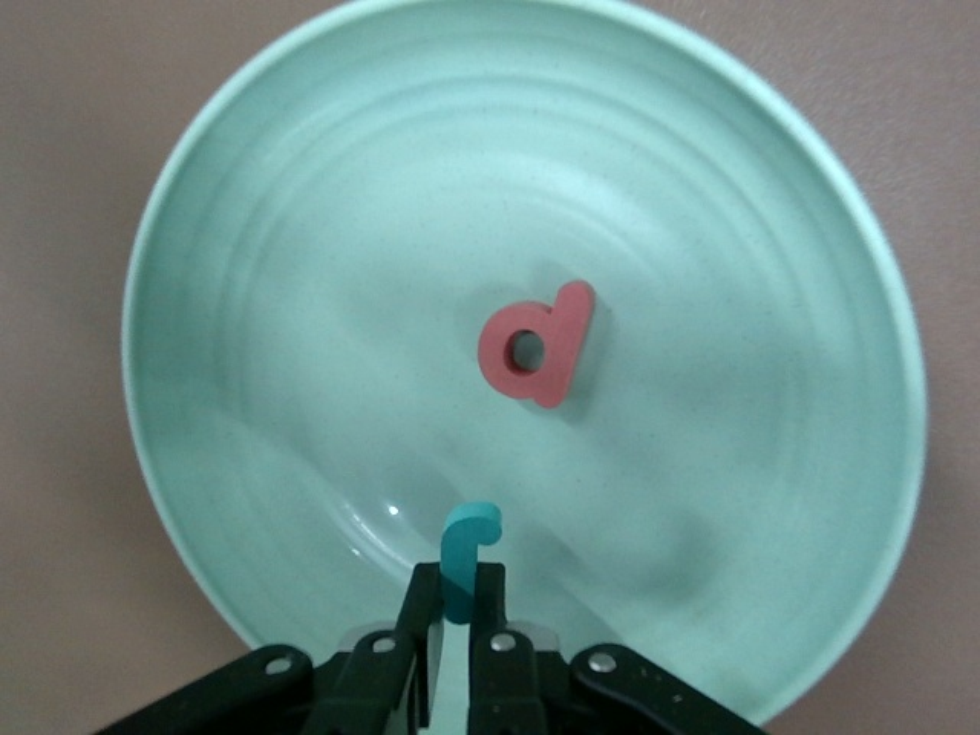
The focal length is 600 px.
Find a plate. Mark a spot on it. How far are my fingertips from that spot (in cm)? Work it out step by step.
Where the fingertips would meet: pixel (457, 598), depth ≈ 16.4 cm
Plate: pixel (417, 167), depth ≈ 14.9 cm
Forward = object depth - fingertip depth = 14.9 - 16.4 = -1.5 cm
Right of the fingertips ≈ -0.9 cm
Down from the fingertips ≈ -11.4 cm
Distance = √(forward² + right² + down²) = √((-1.5)² + (-0.9)² + (-11.4)²) = 11.5 cm
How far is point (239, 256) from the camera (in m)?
0.161
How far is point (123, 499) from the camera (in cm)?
21.3
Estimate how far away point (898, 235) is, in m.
0.130
